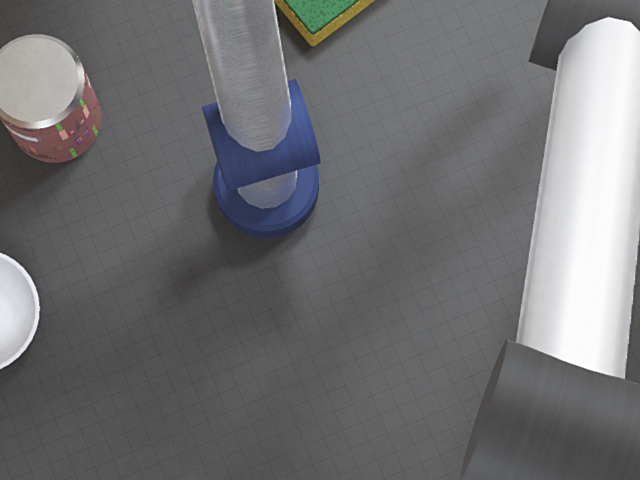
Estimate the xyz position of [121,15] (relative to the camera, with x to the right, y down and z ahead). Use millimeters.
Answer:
(-164, -185, 1365)

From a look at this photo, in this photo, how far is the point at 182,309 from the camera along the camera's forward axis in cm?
131.5

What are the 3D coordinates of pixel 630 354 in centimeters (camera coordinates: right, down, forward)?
(24.6, 9.1, 130.9)

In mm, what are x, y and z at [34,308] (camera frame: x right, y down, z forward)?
(-223, 54, 1293)

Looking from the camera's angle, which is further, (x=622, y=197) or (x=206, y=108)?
(x=206, y=108)

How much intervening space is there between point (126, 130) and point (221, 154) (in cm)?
22.1

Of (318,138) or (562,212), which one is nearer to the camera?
(562,212)

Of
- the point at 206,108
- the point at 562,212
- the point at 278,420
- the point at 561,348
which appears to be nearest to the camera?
the point at 561,348

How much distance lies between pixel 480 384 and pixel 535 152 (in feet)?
0.640

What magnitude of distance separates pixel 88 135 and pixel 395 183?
9.80 inches

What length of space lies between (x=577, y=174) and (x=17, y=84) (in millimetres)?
492

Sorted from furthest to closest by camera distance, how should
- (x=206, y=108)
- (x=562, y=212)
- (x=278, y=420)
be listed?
(x=278, y=420) > (x=206, y=108) > (x=562, y=212)

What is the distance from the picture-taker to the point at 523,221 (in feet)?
4.366

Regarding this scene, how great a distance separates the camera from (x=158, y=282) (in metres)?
1.319

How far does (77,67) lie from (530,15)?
1.252ft

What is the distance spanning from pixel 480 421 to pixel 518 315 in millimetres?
471

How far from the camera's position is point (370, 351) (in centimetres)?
130.8

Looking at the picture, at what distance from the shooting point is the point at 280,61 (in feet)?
3.525

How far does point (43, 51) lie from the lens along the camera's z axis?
48.93 inches

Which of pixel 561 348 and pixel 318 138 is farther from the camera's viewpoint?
pixel 318 138

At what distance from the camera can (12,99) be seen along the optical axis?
4.052ft

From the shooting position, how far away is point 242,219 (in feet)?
4.246

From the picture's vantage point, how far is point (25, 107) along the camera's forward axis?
123.4 centimetres
